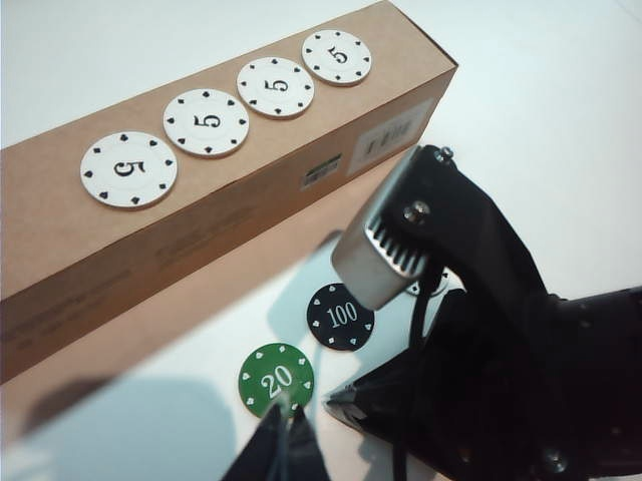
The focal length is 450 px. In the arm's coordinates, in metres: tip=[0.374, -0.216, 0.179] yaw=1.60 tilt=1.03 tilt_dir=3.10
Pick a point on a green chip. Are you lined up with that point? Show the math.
Green chip: pixel (277, 371)
Where the gripper would land if it went straight down: (271, 469)
Error right in the picture ≈ -0.001 m
Error up in the picture ≈ 0.045 m
Picture right, in the arm's axes = (cos(yaw), sin(yaw)) = (cos(1.60), sin(1.60)) = (-0.029, 1.000)
Picture up, in the arm's axes = (-sin(yaw), cos(yaw)) = (-1.000, -0.029)
Move = error right · picture right + error up · picture up = -0.001 · (-0.029, 1.000) + 0.045 · (-1.000, -0.029) = (-0.045, -0.002) m
New position = tip + move = (0.374, -0.216) + (-0.045, -0.002) = (0.329, -0.218) m
Length of the move = √((-0.045)² + (-0.002)²) = 0.045 m
Lined up (within 0.02 m)? 0.045 ≥ 0.02, so no
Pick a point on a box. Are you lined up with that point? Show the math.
Box: pixel (83, 260)
Where the gripper would land if it went straight down: (271, 469)
Error right in the picture ≈ -0.080 m
Error up in the picture ≈ 0.067 m
Picture right, in the arm's axes = (cos(yaw), sin(yaw)) = (cos(1.60), sin(1.60)) = (-0.029, 1.000)
Picture up, in the arm's axes = (-sin(yaw), cos(yaw)) = (-1.000, -0.029)
Move = error right · picture right + error up · picture up = -0.080 · (-0.029, 1.000) + 0.067 · (-1.000, -0.029) = (-0.065, -0.082) m
New position = tip + move = (0.374, -0.216) + (-0.065, -0.082) = (0.309, -0.298) m
Length of the move = √((-0.065)² + (-0.082)²) = 0.105 m
Lined up (within 0.02 m)? 0.105 ≥ 0.02, so no
